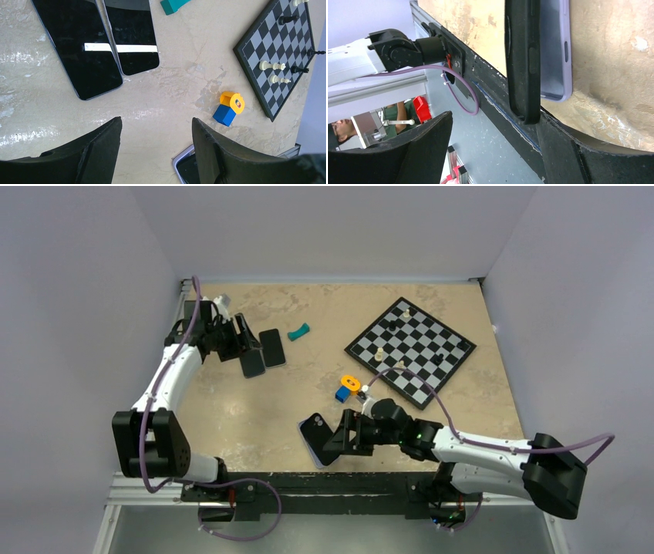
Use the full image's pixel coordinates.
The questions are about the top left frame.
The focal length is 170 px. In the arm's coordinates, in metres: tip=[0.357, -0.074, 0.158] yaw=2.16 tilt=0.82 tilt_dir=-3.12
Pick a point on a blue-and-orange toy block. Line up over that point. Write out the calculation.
Blue-and-orange toy block: pixel (229, 108)
Spot straight below the gripper: (116, 93)
Gap right in the image ≈ 0.254 m
Gap up in the image ≈ -0.053 m
Image right, in the arm's axes = (cos(yaw), sin(yaw)) = (cos(2.16), sin(2.16)) = (-0.556, 0.831)
Image up, in the arm's axes = (-sin(yaw), cos(yaw)) = (-0.831, -0.556)
Move = gap right · image right + gap up · image up = 0.254 · (-0.556, 0.831) + (-0.053) · (-0.831, -0.556) = (-0.097, 0.241) m
Goal = tip + move = (0.357, -0.074) + (-0.097, 0.241) = (0.260, 0.167) m
Distance to move = √((-0.097)² + 0.241²) = 0.260 m
Lined up to begin with (within 0.02 m)? 0.260 ≥ 0.02, so no
